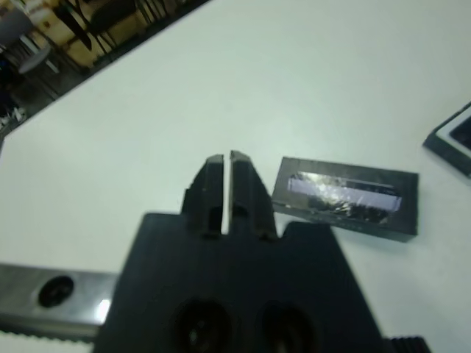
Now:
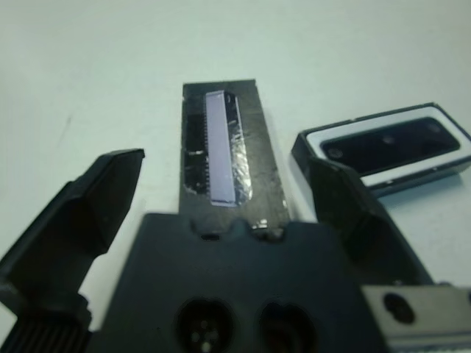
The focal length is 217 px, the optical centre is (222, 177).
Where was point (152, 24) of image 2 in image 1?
[244, 86]
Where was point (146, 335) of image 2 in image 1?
on the gripper
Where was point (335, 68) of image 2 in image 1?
[413, 64]
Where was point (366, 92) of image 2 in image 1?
[448, 76]
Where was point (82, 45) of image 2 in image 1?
[207, 122]
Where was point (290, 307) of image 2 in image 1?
on the gripper
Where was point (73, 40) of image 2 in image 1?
[196, 120]
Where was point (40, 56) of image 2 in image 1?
[184, 141]
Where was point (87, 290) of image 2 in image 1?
hidden
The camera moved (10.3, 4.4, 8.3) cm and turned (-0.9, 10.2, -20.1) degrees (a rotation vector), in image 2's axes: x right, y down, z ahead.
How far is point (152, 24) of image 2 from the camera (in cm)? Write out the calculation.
In image 1: (244, 86)
Lens distortion: small
With the camera's turn undone = (244, 86) rotated by (0.9, -10.2, 20.1) degrees = (236, 90)
Shift in x = 236 - 152 = 84 px
Pixels from centre = 236 - 222 = 14 px
Depth = (focal length · move right - pixels from centre · move ahead) / shift = (217 · 10.3 - 14 · 8.3) / 84 = (2235.1 - 116.2) / 84 = 2118.9 / 84 = 25.2 cm
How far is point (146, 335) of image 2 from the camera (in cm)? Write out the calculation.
In image 1: it moves with the camera, so can't triangulate
Depth ≈ 3.6 cm
